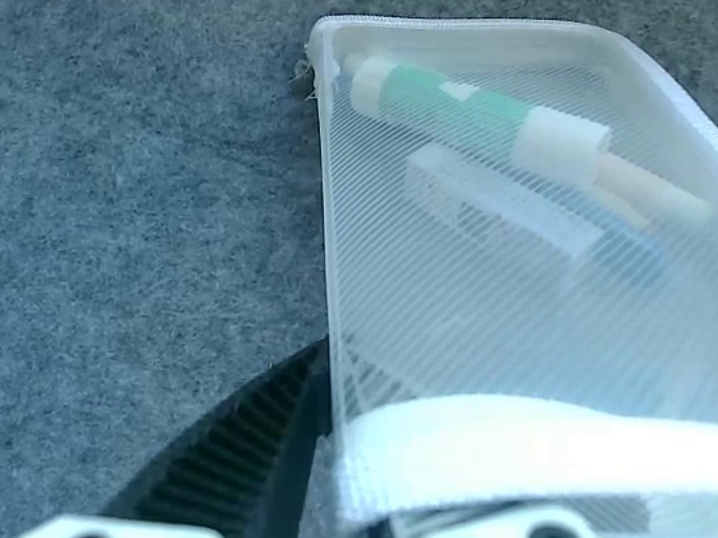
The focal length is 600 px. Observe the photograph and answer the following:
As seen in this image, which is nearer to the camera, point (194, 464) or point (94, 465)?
point (194, 464)

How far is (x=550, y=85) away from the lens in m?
0.251

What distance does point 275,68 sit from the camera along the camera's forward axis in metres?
0.253

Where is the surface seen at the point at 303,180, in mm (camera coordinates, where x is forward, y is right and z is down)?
(244, -23, -36)

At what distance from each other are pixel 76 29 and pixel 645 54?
0.792ft

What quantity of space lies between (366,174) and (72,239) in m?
0.121

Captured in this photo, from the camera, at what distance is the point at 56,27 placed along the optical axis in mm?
256

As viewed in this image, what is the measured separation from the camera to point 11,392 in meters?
0.227

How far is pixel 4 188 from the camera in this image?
0.242m

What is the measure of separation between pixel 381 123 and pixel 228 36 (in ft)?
0.260

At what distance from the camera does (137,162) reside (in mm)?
245

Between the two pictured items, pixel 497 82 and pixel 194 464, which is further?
pixel 497 82

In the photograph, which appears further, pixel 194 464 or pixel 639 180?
pixel 639 180

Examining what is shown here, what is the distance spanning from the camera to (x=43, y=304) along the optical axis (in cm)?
23.4

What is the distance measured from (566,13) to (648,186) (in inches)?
3.78

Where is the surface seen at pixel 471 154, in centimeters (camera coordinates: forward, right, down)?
(23.3, 4.4, -4.5)

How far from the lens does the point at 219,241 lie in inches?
9.41
